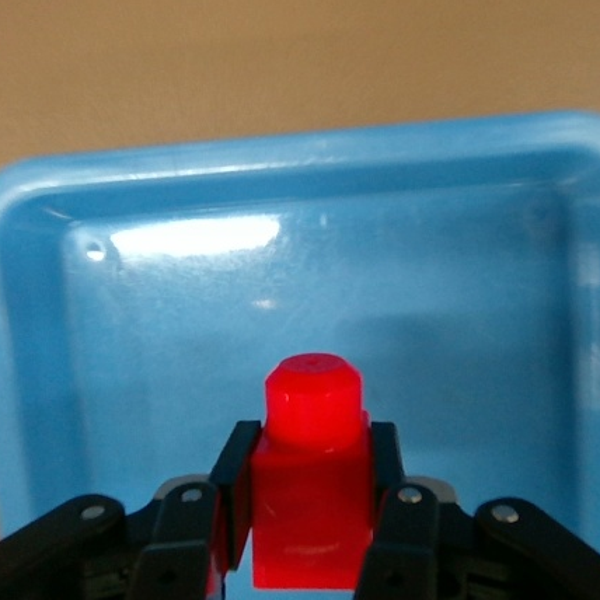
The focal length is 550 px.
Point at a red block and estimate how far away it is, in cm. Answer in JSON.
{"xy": [310, 460], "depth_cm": 13.8}
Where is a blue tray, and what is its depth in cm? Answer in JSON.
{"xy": [478, 260], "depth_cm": 22.8}
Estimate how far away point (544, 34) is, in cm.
22.1
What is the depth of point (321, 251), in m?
0.229
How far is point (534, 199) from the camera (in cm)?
22.5
